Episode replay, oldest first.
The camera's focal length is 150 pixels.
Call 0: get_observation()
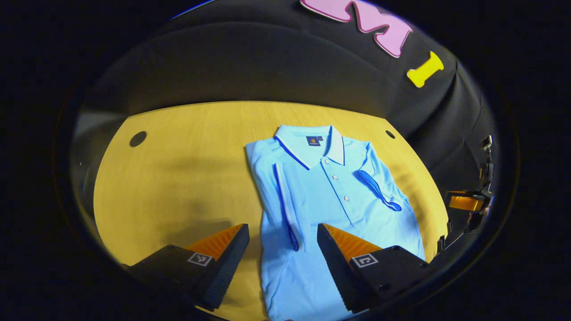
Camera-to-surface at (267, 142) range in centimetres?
27.0
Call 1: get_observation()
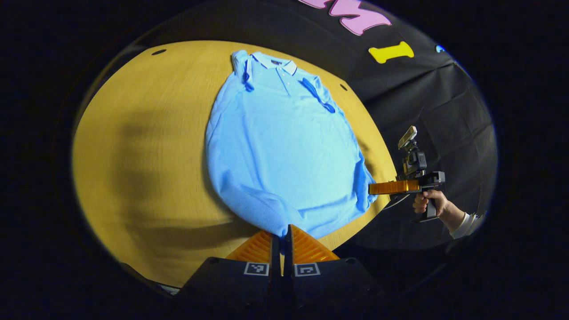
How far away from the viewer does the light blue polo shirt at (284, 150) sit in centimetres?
22.2
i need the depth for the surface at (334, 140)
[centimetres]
31.3
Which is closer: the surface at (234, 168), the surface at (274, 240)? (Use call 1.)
surface at (274, 240)
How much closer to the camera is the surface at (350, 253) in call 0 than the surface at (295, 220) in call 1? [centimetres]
9.4
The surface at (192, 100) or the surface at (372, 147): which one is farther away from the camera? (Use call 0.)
surface at (372, 147)
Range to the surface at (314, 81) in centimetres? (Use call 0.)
30.7
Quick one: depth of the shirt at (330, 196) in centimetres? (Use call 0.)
22.7
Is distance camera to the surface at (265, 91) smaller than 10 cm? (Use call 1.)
No.
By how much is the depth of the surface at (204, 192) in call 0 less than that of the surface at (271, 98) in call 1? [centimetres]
7.8
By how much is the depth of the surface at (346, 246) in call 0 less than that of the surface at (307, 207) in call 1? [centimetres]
11.8
